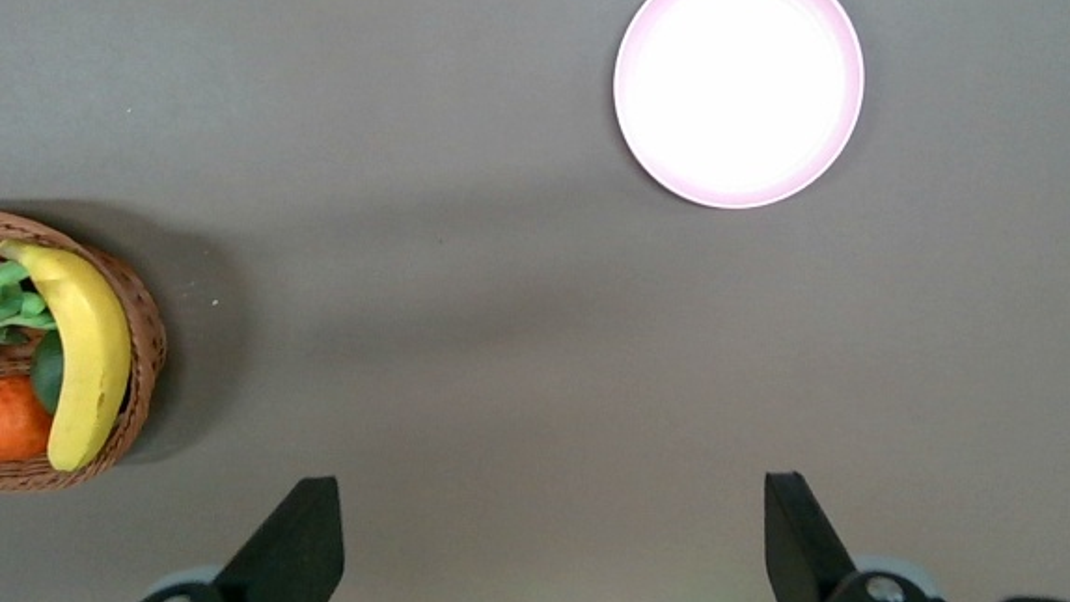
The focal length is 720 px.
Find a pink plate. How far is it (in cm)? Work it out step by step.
Pixel: (739, 82)
Edge pixels: (614, 82), (864, 82)
Apparent size = 864 - 614 = 250 px
True size ~ 20.0 cm
Depth = focal length * true size / apparent size = 720 * 20.0 / 250 = 57.6 cm
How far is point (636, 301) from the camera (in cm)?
63.4
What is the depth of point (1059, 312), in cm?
62.6
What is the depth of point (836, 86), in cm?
58.3
